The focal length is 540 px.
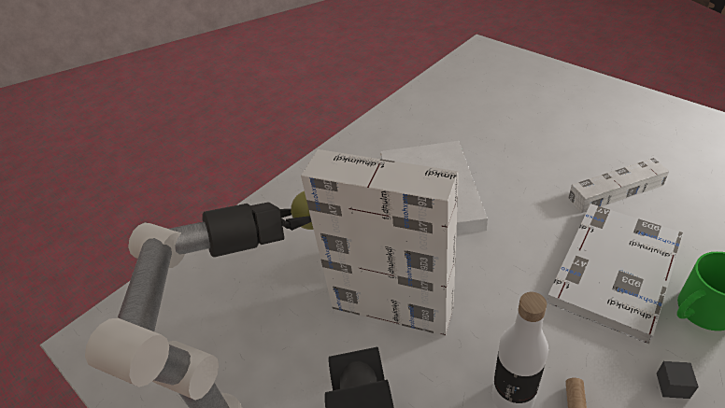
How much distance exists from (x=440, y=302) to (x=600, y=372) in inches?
10.08

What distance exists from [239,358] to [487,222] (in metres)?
0.489

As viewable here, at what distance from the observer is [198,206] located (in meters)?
2.205

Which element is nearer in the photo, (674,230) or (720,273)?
(720,273)

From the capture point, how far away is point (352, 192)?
0.691 metres

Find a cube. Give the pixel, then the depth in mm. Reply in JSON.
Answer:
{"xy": [676, 380], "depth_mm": 727}

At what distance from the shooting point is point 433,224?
680mm

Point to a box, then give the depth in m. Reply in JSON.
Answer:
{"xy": [618, 184], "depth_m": 0.999}

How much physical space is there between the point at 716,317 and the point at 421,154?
58.9 cm

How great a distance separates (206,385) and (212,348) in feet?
0.720

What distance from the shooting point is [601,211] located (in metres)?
0.976

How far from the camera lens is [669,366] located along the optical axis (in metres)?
0.742

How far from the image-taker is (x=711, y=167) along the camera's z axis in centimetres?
106.1

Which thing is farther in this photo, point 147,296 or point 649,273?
point 649,273

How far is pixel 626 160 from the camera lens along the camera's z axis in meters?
1.100

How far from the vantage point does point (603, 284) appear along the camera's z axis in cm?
86.4

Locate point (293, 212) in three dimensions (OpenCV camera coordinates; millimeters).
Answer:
(-110, 14, 871)

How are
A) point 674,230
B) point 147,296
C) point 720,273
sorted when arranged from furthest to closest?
point 674,230, point 720,273, point 147,296

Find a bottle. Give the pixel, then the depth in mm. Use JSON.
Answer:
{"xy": [521, 358], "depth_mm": 651}

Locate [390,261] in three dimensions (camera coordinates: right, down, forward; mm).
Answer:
(39, 82, 765)
